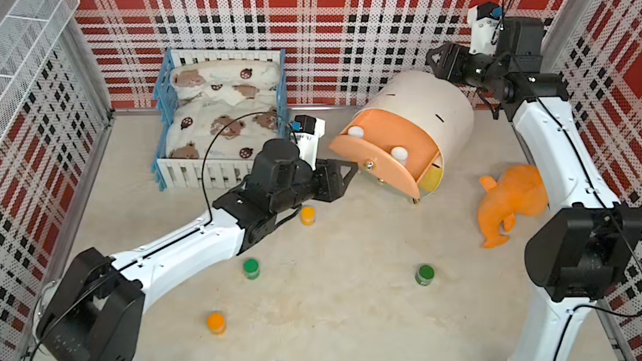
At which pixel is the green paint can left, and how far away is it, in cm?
(251, 268), 90.1 cm
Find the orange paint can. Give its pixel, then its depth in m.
(215, 323), 0.834 m
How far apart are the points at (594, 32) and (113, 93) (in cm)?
123.6
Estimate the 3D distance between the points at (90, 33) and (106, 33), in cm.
3.9
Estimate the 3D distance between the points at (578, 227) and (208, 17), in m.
0.887
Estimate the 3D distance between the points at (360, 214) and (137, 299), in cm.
66.3
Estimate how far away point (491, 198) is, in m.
1.000
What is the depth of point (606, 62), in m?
0.931
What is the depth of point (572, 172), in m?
0.543
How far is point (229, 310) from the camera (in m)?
0.882
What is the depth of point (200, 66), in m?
1.069
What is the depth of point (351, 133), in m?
0.909
